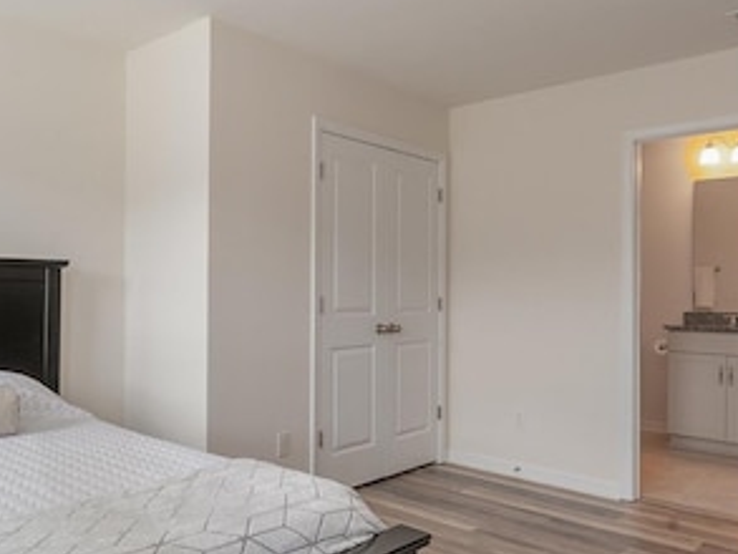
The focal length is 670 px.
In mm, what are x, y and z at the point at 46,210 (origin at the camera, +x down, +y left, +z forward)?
(-318, 1553, 3057)

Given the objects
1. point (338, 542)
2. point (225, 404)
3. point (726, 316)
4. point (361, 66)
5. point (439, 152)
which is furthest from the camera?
point (726, 316)

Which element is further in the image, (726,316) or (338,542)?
(726,316)

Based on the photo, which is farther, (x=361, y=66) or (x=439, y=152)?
(x=439, y=152)

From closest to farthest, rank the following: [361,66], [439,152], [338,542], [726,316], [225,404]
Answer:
1. [338,542]
2. [225,404]
3. [361,66]
4. [439,152]
5. [726,316]

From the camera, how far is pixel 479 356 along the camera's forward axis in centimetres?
443

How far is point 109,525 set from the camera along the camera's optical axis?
1341 mm

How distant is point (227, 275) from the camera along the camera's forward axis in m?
3.09

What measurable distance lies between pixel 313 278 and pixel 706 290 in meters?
3.86

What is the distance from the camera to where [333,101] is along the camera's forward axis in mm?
3702

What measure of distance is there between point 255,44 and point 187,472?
7.20 feet

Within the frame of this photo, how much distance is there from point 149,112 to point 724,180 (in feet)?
15.5

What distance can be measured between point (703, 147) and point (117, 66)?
4805 mm

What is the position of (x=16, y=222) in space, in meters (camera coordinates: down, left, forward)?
(-0.25, 1.64, 2.94)

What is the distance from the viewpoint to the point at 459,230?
455 cm

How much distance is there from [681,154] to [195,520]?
224 inches

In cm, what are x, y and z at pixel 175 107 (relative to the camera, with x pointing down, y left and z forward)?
(-82, 95, 319)

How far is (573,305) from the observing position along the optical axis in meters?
4.08

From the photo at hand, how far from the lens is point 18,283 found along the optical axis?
2.83m

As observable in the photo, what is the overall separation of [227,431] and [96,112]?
1739 mm

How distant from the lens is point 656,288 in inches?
236

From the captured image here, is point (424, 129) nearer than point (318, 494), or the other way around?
point (318, 494)

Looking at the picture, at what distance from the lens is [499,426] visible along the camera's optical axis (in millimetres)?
4328
